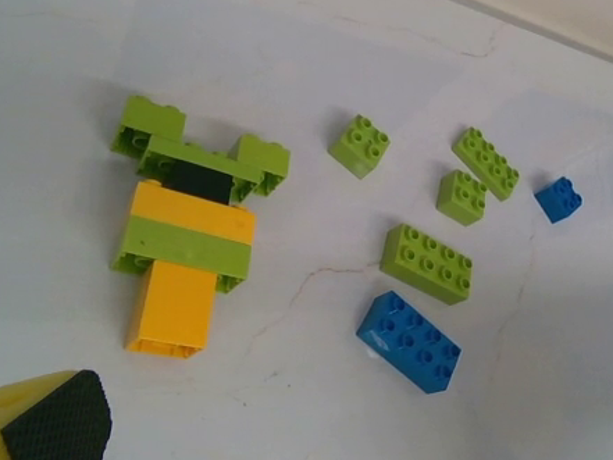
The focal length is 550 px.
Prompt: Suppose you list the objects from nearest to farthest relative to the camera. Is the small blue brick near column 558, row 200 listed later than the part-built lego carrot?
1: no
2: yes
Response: 2

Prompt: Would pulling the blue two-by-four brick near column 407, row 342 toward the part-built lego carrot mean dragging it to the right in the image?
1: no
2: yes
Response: 1

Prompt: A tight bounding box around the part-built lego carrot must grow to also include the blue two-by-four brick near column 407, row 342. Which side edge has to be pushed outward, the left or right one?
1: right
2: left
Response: 1

